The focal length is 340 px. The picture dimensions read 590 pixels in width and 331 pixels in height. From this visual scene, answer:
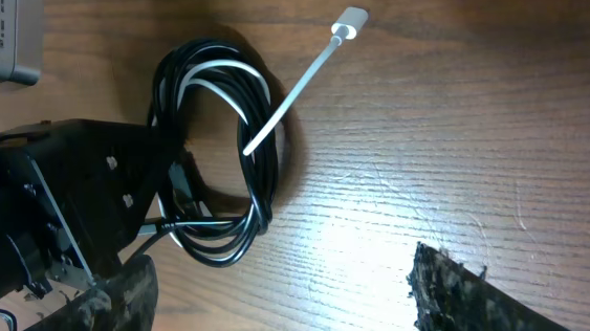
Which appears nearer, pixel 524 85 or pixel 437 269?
pixel 437 269

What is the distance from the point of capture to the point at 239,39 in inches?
7.59

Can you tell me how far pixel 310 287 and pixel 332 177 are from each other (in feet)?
0.249

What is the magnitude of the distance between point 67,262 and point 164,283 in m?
0.146

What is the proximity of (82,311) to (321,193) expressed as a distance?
146mm

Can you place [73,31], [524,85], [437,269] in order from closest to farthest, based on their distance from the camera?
[437,269] < [524,85] < [73,31]

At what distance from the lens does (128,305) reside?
0.244ft

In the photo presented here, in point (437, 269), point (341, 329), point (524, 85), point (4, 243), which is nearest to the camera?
point (437, 269)

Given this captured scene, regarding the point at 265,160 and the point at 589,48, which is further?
the point at 265,160

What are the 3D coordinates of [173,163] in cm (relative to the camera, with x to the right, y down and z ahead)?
(-8.1, -0.1, 22.2)

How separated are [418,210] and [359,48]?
0.087 meters

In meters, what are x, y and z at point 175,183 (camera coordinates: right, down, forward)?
(-0.081, 0.012, 0.225)

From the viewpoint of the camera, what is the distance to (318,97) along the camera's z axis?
0.603ft

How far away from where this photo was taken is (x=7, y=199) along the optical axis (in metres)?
0.125

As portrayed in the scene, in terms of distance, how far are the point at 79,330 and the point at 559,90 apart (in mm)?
180

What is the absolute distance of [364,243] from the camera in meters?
0.194

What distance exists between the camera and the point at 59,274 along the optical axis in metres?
0.146

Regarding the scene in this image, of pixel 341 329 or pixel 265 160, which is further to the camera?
pixel 341 329

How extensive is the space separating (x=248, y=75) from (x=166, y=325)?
229 millimetres

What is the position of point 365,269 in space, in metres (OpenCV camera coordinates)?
(0.040, 0.060, 0.198)

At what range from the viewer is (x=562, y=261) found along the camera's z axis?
0.158 meters

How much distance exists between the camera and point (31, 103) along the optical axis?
28.6 centimetres

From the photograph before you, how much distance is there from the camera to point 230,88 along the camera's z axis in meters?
0.188
